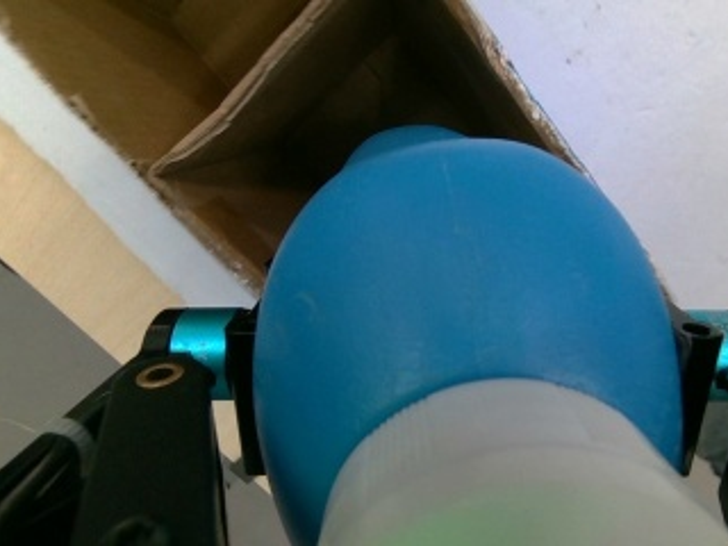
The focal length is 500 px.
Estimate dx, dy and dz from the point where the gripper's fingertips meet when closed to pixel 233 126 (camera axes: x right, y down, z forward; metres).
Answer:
(-0.059, -0.047, 0.044)

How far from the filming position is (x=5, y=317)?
115.4cm

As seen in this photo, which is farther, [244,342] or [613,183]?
[613,183]

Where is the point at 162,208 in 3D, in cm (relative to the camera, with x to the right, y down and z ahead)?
(-12.9, -4.2, 33.1)

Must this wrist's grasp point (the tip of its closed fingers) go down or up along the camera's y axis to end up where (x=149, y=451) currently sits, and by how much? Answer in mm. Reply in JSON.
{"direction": "down", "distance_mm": 20}

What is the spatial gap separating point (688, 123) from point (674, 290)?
0.104 metres

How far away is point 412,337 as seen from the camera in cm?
6.6

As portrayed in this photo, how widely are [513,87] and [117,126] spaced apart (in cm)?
11.6

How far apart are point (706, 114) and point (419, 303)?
30.0 centimetres

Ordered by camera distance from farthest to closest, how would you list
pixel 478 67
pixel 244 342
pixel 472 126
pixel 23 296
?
pixel 23 296 → pixel 472 126 → pixel 478 67 → pixel 244 342

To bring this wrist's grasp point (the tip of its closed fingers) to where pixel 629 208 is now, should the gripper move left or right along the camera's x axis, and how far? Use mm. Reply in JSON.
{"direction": "right", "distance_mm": 145}

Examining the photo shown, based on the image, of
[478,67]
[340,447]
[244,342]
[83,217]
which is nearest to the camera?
[340,447]

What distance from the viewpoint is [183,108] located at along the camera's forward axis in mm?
209

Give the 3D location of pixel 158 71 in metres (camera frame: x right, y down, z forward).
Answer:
(-0.086, -0.085, 0.215)

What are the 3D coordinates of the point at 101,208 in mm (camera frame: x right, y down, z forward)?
(-170, -42, 335)

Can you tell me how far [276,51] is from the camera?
13.8 centimetres

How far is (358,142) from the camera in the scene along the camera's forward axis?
0.979 feet

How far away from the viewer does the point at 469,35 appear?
0.129 meters

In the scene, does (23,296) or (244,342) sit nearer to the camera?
(244,342)

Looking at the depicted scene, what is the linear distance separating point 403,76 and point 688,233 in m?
0.201

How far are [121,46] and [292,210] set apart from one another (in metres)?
0.091

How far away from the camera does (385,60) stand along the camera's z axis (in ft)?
0.930

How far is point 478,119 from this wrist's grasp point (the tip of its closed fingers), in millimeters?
161

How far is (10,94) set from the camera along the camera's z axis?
319 mm

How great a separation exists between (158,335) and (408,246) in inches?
1.90

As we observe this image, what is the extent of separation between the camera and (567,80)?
10.94 inches

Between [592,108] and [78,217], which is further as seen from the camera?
[78,217]
